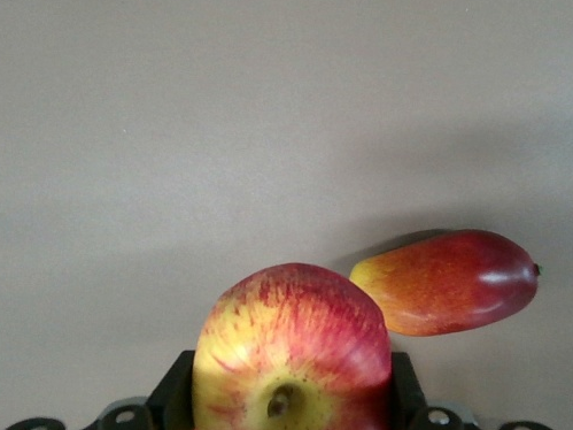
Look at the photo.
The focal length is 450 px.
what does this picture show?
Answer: A red and yellow apple sits between black gripper fingers, with a red-orange mango-like fruit lying behind it on a plain grey surface.
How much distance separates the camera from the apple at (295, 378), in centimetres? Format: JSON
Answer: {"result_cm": 13}
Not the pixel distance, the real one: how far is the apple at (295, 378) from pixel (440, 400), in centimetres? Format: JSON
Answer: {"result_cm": 25}
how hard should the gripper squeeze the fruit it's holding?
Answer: gently, just enough to avoid bruising
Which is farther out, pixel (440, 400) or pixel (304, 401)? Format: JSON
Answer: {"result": "pixel (440, 400)"}
